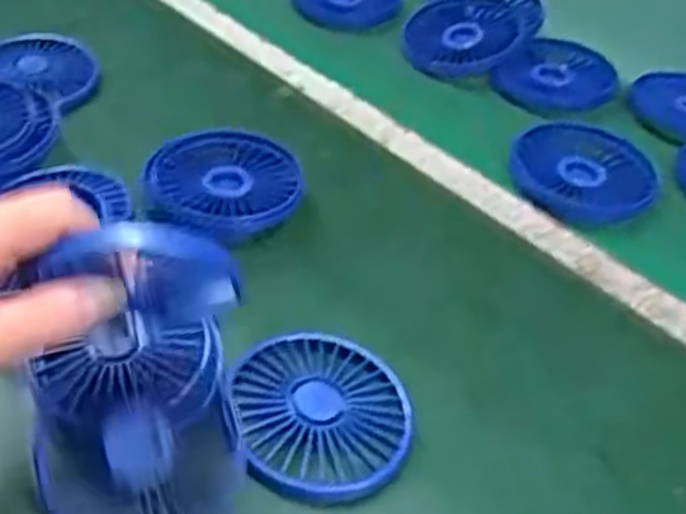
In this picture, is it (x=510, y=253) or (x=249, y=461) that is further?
(x=510, y=253)

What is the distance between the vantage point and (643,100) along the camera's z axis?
2.238 feet

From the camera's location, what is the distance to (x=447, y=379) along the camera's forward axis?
1.568 ft

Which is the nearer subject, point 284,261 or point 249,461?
point 249,461

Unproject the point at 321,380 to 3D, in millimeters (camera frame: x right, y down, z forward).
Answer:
(-12, 59, 443)

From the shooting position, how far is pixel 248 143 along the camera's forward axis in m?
0.545

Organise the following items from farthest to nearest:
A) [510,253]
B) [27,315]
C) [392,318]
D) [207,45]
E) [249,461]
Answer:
[207,45] > [510,253] > [392,318] > [249,461] > [27,315]

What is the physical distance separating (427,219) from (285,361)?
151 millimetres

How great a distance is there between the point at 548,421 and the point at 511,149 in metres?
0.224

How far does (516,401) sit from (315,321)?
105 mm

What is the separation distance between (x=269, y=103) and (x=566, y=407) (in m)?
0.290

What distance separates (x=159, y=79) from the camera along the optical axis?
24.72 inches

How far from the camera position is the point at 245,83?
63.1 cm

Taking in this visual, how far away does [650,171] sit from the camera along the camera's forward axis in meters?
0.613

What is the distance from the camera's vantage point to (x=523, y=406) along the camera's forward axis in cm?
47.2

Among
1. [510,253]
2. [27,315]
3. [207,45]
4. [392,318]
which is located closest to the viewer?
[27,315]

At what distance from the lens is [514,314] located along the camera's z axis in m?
0.516

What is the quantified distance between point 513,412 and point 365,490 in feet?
0.308

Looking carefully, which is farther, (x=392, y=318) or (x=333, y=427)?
(x=392, y=318)

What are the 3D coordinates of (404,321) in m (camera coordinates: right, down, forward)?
(0.031, 0.034, 0.498)

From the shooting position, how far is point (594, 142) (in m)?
0.622

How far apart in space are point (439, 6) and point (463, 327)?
32.6 centimetres

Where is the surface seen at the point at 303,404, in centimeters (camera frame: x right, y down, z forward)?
(-2.0, 6.9, 43.2)
